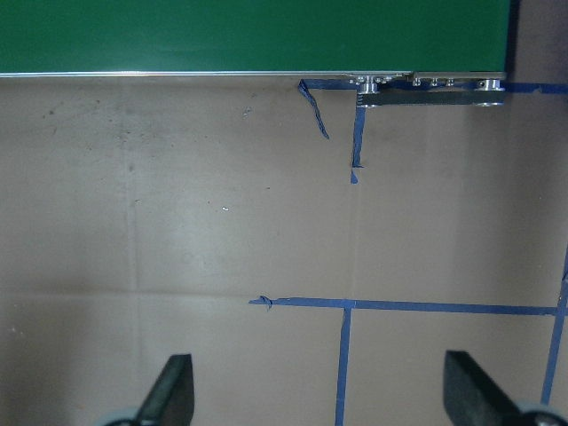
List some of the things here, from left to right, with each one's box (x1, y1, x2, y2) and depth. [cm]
1. blue tape: [298, 80, 329, 139]; 42.8 cm
2. blue tape: [304, 79, 568, 95]; 41.8 cm
3. blue tape: [335, 308, 351, 426]; 47.9 cm
4. blue tape: [351, 107, 367, 185]; 43.1 cm

